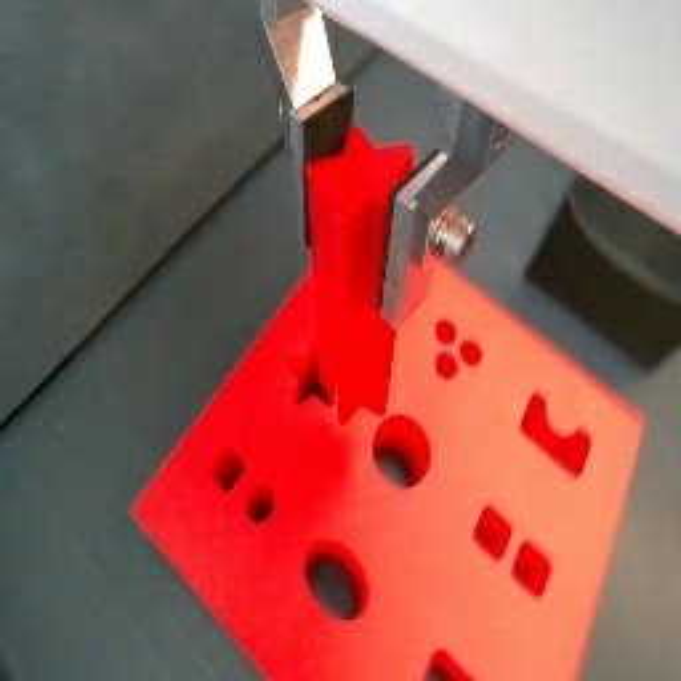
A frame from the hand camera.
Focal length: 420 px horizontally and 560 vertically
What's the 3D distance point (65, 70) to point (570, 126) in centimeters? Number only. 34.7
From this vantage point, how far off is point (121, 323) in centimeters? Number only. 33.0
Which of point (65, 70) or point (578, 187) is the shorter distance from the camera? point (65, 70)
What's the z-distance of point (365, 626) from the camera in centimeters? Number only. 21.5
Camera-to-point (341, 437) range in centimeters? Number only. 25.3
Point (320, 256) and point (570, 126): which is further from the camera? point (320, 256)
What's the 3D distance point (341, 437) to point (365, 626) in centimeters? Number only. 7.8
